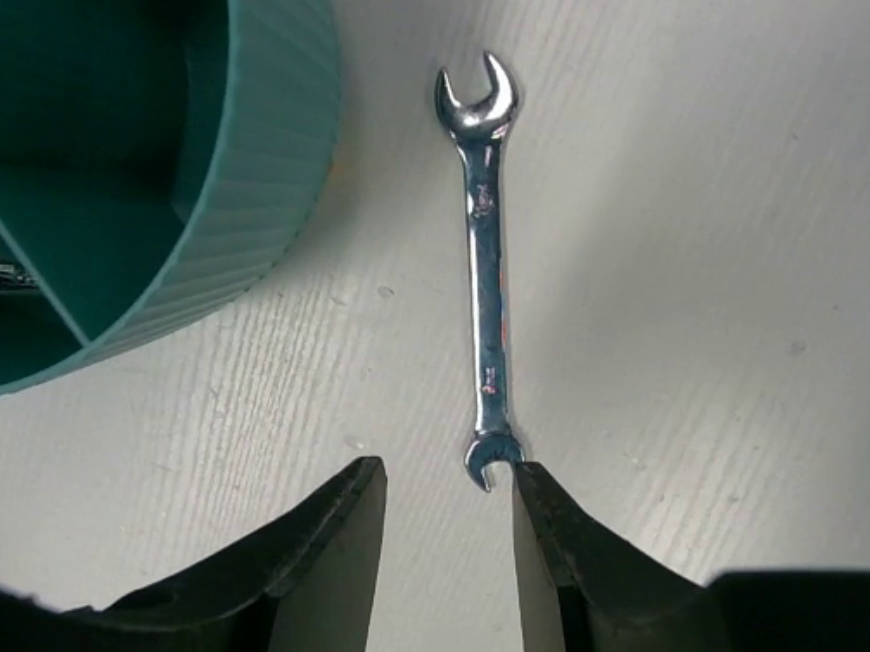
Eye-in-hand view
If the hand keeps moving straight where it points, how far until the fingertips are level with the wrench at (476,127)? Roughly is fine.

4 in.

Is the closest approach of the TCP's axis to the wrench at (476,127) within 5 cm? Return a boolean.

True

